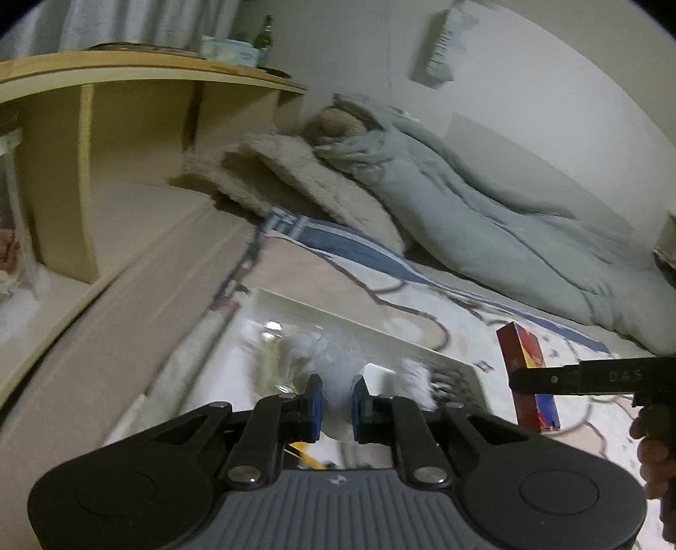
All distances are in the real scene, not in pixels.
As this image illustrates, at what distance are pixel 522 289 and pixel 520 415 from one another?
675 millimetres

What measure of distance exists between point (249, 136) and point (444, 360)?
549mm

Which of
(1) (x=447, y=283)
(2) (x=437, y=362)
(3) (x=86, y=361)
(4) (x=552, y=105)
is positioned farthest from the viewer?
(4) (x=552, y=105)

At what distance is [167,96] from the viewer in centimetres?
60.1

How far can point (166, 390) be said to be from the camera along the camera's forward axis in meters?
0.256

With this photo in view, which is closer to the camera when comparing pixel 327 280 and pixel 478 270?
pixel 327 280

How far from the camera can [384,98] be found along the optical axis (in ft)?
3.297

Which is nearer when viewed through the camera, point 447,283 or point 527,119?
point 447,283

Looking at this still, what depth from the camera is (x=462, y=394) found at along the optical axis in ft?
1.193

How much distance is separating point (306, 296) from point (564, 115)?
4.464 feet

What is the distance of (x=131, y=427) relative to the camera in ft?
0.701

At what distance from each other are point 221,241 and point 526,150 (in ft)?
3.995

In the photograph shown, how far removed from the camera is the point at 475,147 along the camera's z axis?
1.051 metres

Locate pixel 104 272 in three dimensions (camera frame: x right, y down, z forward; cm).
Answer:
(-31.5, -5.0, 34.0)

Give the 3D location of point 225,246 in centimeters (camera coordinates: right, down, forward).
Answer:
(-19.9, -11.3, 53.3)

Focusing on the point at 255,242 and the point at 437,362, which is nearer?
the point at 437,362

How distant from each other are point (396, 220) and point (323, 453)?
1.859 ft

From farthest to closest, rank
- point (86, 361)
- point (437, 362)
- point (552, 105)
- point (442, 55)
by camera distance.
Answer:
point (552, 105), point (442, 55), point (437, 362), point (86, 361)

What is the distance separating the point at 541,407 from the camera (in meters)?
0.183

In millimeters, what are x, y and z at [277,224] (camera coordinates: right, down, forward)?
(-116, -165, 590)

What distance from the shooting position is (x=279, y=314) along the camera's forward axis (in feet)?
1.256

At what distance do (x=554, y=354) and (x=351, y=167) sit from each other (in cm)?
58.1

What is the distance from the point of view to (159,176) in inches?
25.79
